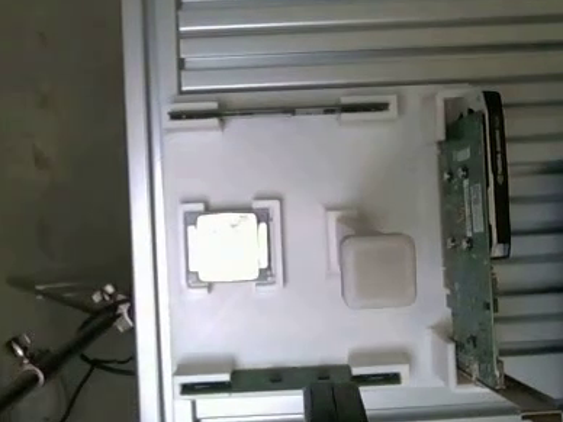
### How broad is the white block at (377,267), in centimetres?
2.9 centimetres.

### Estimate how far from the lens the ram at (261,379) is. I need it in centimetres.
35.5 centimetres.

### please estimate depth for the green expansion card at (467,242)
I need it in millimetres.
317 millimetres.

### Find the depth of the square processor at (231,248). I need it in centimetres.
35.5 centimetres.

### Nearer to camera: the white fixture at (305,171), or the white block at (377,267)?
The white block.

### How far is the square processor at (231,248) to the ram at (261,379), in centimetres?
8.4 centimetres.

